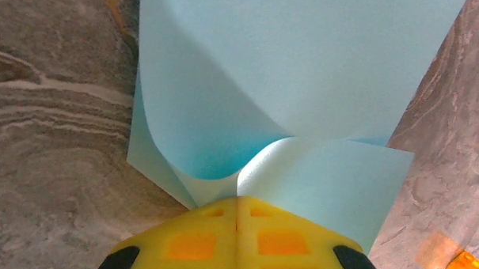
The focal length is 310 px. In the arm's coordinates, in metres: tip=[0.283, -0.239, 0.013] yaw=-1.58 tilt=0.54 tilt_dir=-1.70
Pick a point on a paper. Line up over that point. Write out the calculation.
Paper: at (297, 24)
Going straight down, the gripper lands at: (232, 212)
Error right in the picture: about 0.017 m
Error up in the picture: about 0.055 m
Picture right, in the arm's axes = (cos(yaw), sin(yaw)) = (cos(-1.58), sin(-1.58)) = (-0.009, -1.000)
Picture up, in the arm's axes = (-sin(yaw), cos(yaw)) = (1.000, -0.009)
Move = error right * picture right + error up * picture up = 0.017 * (-0.009, -1.000) + 0.055 * (1.000, -0.009) = (0.055, -0.017) m
Target = tip + move = (0.283, -0.239) + (0.055, -0.017) = (0.338, -0.256) m
Distance to move = sqrt(0.055^2 + (-0.017)^2) = 0.058 m
Already lined up (within 0.02 m)? 0.058 >= 0.02, so no
